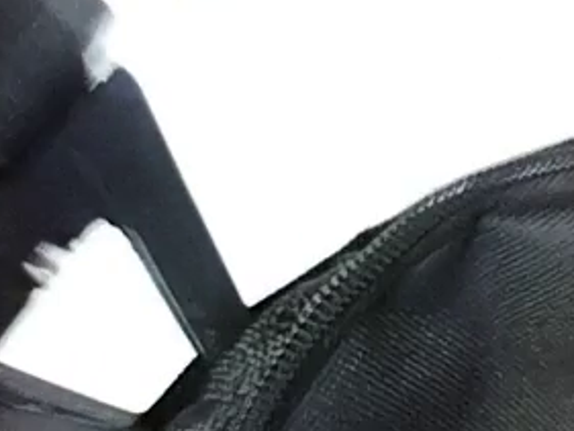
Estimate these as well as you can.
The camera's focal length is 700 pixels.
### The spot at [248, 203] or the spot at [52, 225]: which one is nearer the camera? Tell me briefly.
That's the spot at [52, 225].

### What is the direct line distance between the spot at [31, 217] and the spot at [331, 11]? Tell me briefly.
approx 20.8cm

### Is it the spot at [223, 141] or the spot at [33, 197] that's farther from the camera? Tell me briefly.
the spot at [223, 141]

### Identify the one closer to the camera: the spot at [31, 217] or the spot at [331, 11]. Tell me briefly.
The spot at [31, 217] is closer to the camera.

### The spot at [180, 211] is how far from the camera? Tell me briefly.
Maybe 9.7cm.

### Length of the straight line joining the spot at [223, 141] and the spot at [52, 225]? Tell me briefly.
~18.2cm

